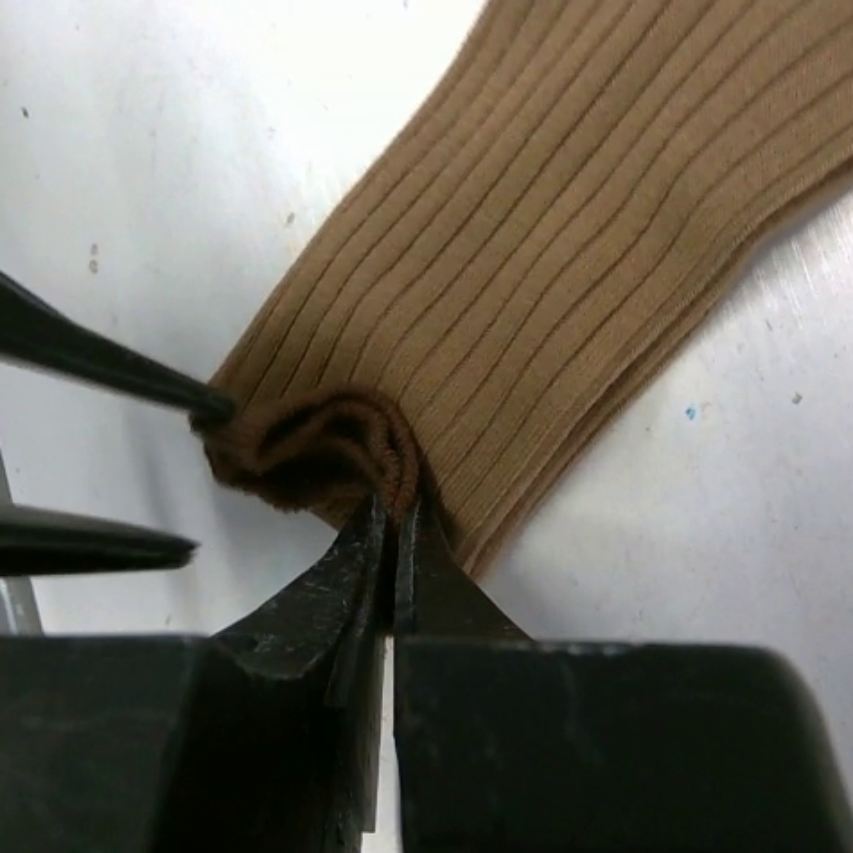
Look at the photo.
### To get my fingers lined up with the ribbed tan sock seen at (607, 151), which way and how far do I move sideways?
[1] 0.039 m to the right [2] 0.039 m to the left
1

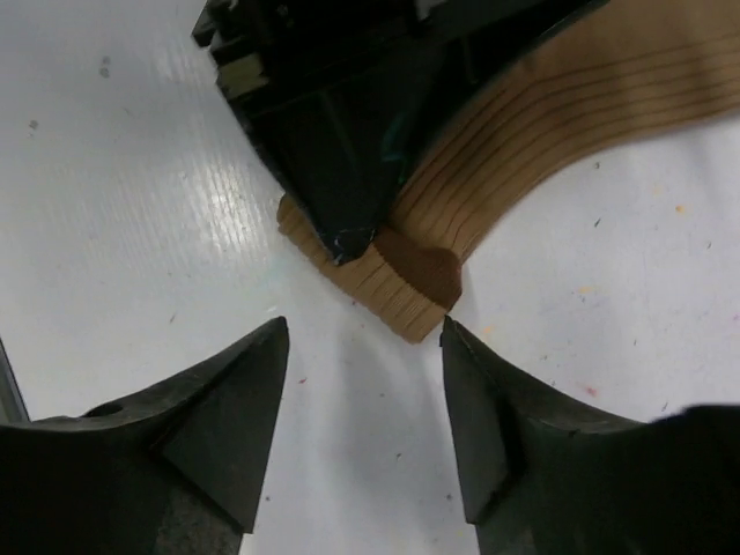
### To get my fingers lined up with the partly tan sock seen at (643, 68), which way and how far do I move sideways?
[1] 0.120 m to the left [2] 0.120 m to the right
2

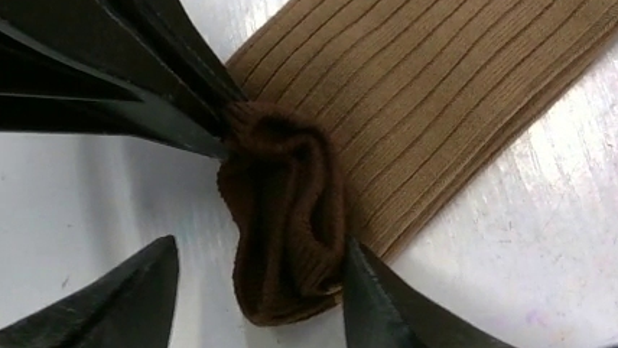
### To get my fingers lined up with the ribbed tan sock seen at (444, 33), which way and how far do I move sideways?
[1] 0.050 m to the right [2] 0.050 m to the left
1

